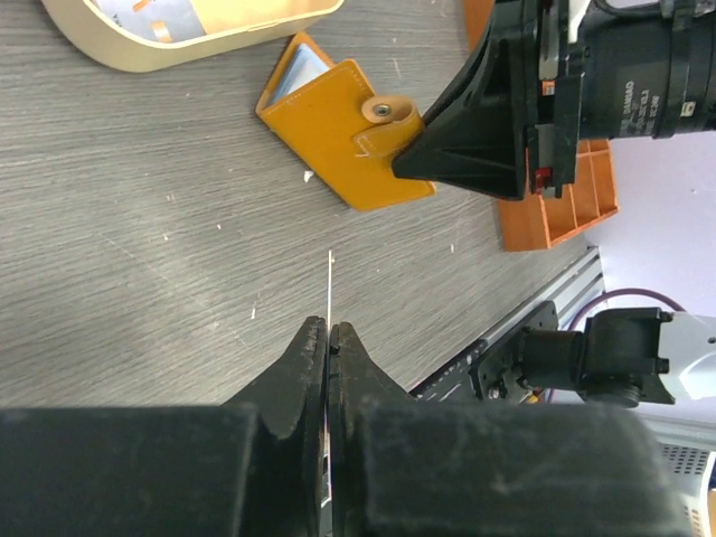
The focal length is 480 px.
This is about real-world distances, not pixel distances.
Question: Now find how far pixel (624,235) is from pixel (639,282).
Answer: roughly 7.5 cm

Question: In this picture, how far from the camera is pixel (503,294)?
Answer: roughly 53.9 cm

Question: Less than 200 cm between the lens and pixel (624,235)?
Answer: yep

Question: Estimate the distance from the camera to pixel (604,435).
Answer: roughly 3.4 cm

Question: In terms of distance to the camera, which is greater: pixel (527,379) or pixel (688,333)?
Answer: pixel (527,379)

